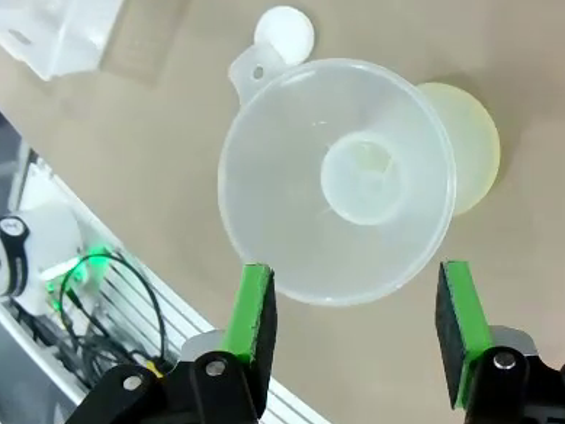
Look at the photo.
<question>need width of the translucent funnel
(A) 52 mm
(B) 100 mm
(C) 27 mm</question>
<answer>B</answer>
<question>How far is the translucent funnel from where the picture was taken?
(A) 259 mm
(B) 124 mm
(C) 541 mm</question>
<answer>A</answer>
